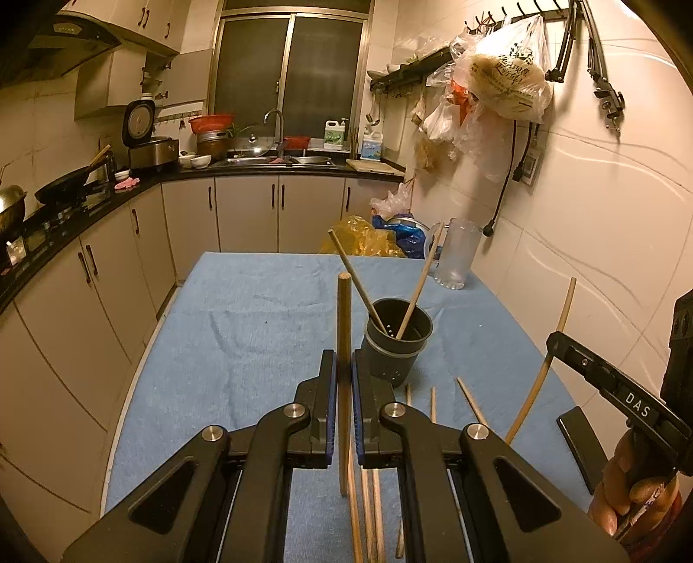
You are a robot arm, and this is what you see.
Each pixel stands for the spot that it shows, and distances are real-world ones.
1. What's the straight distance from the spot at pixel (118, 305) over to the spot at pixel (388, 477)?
Around 1246 millimeters.
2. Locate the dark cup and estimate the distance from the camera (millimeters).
(396, 343), 293 millimeters
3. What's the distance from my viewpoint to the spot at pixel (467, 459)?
Depth: 57 millimeters.
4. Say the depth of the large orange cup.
I can't spot any large orange cup.
